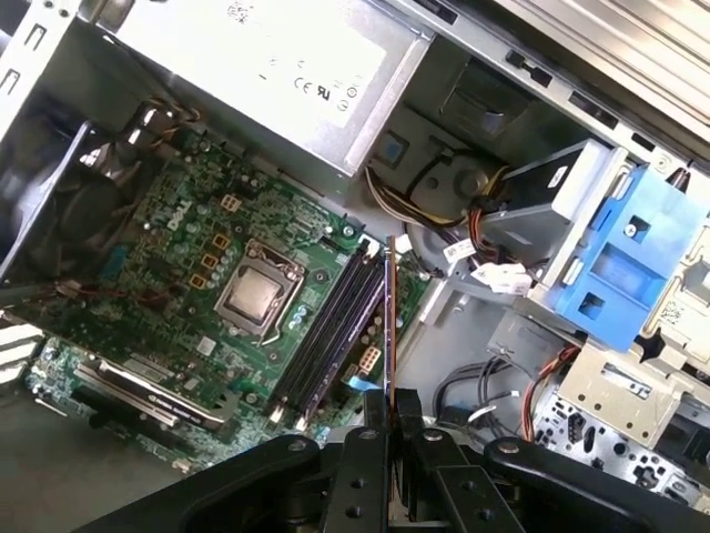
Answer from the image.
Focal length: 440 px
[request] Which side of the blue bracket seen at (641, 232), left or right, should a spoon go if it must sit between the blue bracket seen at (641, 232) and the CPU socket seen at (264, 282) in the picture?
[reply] left
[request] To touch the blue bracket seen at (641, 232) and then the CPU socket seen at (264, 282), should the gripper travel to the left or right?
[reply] left
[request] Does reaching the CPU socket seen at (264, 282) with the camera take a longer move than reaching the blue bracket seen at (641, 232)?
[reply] yes
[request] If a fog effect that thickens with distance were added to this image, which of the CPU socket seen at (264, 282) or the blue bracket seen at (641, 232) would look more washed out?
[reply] the CPU socket
